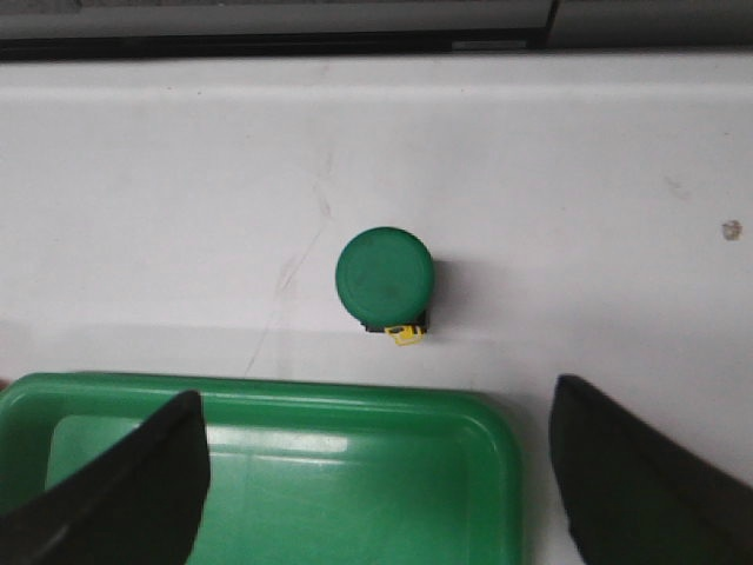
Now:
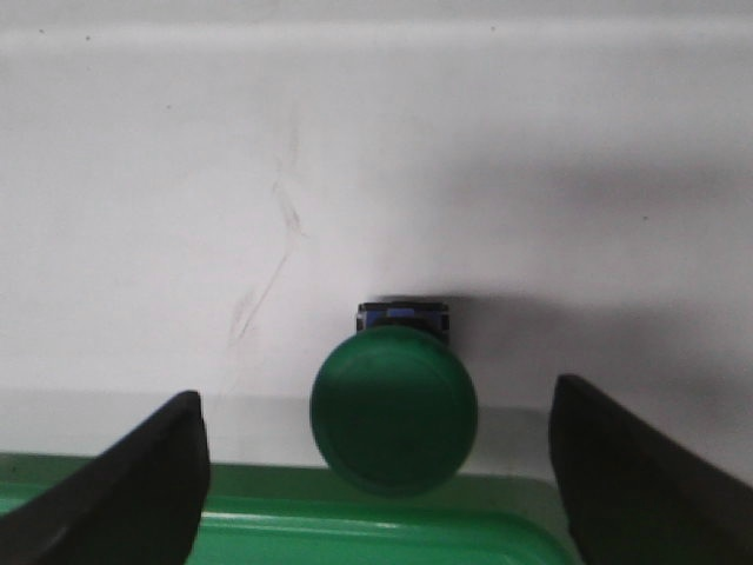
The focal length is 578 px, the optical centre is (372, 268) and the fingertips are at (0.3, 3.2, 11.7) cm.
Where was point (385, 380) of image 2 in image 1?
[379, 254]
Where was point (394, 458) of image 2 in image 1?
[384, 299]
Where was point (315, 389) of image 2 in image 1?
[338, 263]
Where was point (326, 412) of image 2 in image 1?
[344, 276]
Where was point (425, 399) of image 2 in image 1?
[403, 264]
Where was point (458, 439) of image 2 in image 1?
[423, 285]
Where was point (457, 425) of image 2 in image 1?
[422, 281]
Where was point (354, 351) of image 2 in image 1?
[361, 239]
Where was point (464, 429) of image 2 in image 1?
[426, 284]
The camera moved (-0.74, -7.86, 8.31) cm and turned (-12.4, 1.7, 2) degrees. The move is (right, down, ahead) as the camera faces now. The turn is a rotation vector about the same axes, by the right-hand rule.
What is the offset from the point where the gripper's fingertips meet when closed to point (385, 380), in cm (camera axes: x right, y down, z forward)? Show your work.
In image 1: (379, 254)
Lens distortion: small
Without the rotation = (379, 254) rotated by (12.4, -1.7, -2) degrees = (359, 126)
Parallax in y = 126 - 380 = -254 px
Pixels from centre = 126 - 268 = -142 px
Depth = (focal length * move down - pixels from centre * move ahead) / parallax = (578 * (-7.86) - (-142) * 8.31) / (-254) = (-4543.08 - (-1180.02)) / (-254) = -3363.06 / (-254) = 13.2 cm
Right of the camera = (x - centre x) * depth / focal length = (385 - 372) * 13.2 / 578 = 0.3 cm
Down from the camera = (y - centre y) * depth / focal length = (380 - 268) * 13.2 / 578 = 2.6 cm
From the fingertips = (right, down, depth) - fingertips = (0.3, 2.6, 13.2) - (0.3, 3.2, 11.7) = (0.0, -0.6, 1.5) cm
Is that point where the fingertips would close? no
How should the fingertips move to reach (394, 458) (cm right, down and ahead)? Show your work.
In image 1: (384, 299)
Lens distortion: small
Without the rotation = (384, 299) rotated by (12.4, -1.7, -2) degrees = (366, 173)
Parallax in y = 173 - 458 = -285 px
Pixels from centre = 173 - 268 = -95 px
Depth = (focal length * move down - pixels from centre * move ahead) / parallax = (578 * (-7.86) - (-95) * 8.31) / (-285) = (-4543.08 - (-789.45)) / (-285) = -3753.63 / (-285) = 13.2 cm
Right of the camera = (x - centre x) * depth / focal length = (394 - 372) * 13.2 / 578 = 0.5 cm
Down from the camera = (y - centre y) * depth / focal length = (458 - 268) * 13.2 / 578 = 4.3 cm
From the fingertips = (right, down, depth) - fingertips = (0.5, 4.3, 13.2) - (0.3, 3.2, 11.7) = (0.2, 1.1, 1.5) cm
Is that point where the fingertips would close? maybe
